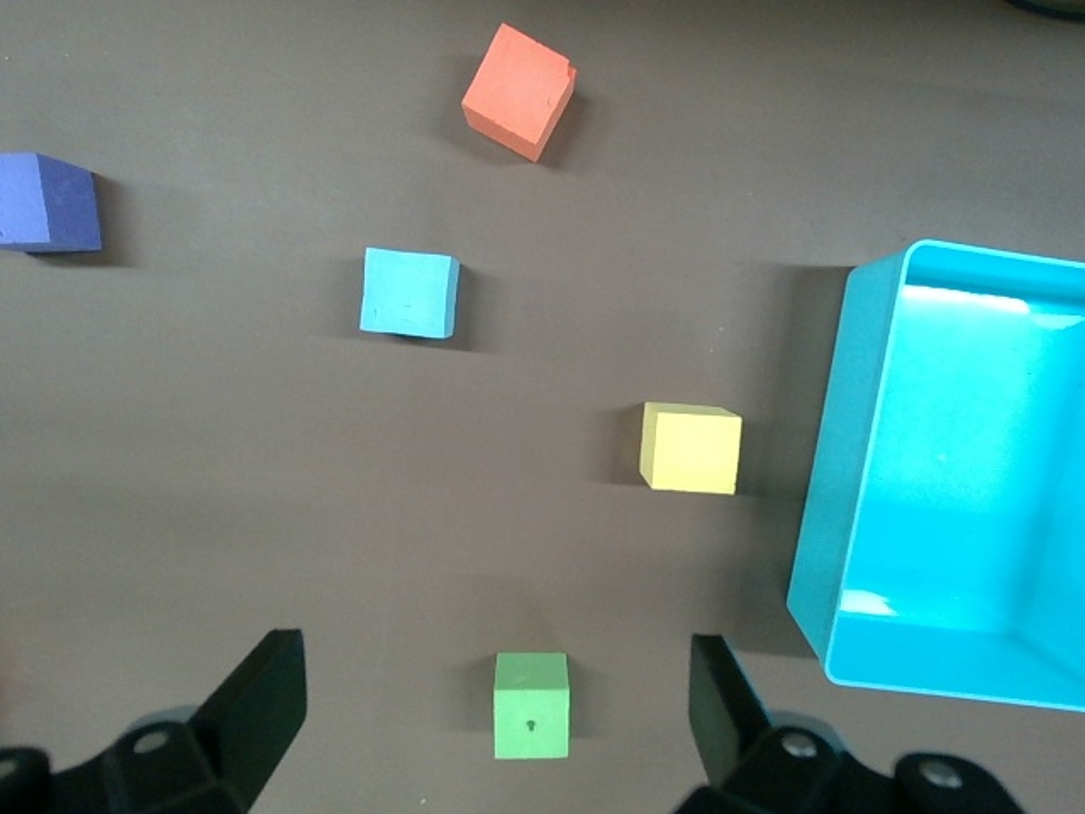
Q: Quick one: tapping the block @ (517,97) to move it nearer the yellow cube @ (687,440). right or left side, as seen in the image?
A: left
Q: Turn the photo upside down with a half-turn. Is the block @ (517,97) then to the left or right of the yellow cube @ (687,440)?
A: right
